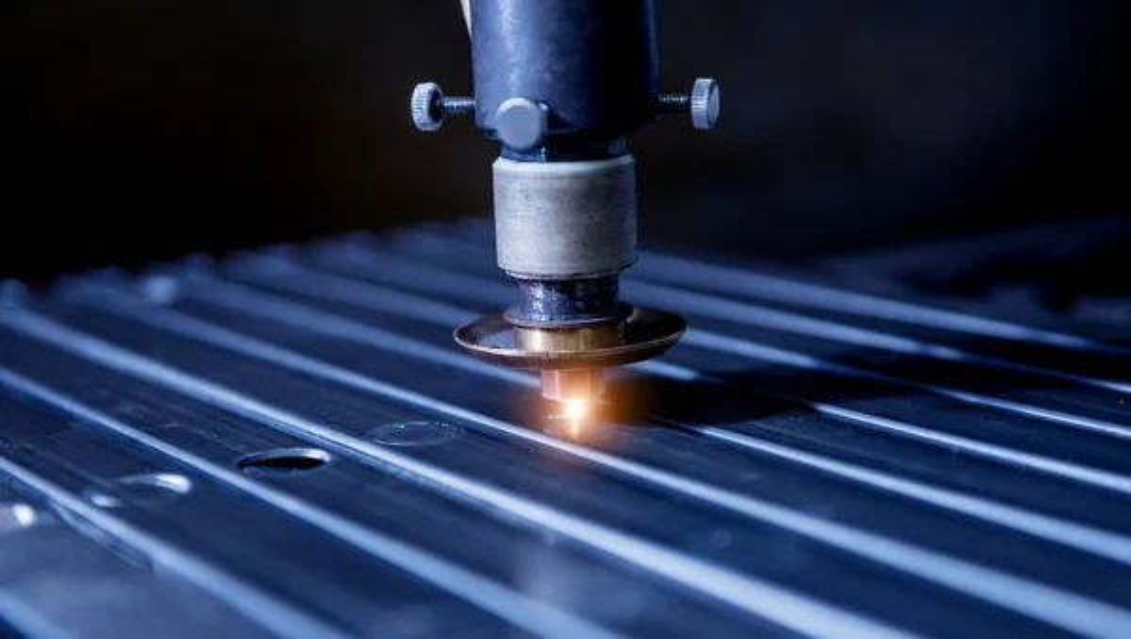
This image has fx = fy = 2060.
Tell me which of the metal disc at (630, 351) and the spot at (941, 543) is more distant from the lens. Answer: The metal disc at (630, 351) is deeper.
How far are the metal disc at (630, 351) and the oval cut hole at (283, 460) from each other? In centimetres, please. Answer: The distance is about 8.0 centimetres.
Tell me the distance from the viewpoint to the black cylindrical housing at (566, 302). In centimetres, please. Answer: About 45.2 centimetres from the camera.
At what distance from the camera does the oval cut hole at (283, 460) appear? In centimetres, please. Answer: It's about 45.2 centimetres away.
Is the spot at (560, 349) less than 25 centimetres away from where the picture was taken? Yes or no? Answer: No
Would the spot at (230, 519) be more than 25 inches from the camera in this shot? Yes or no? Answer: No
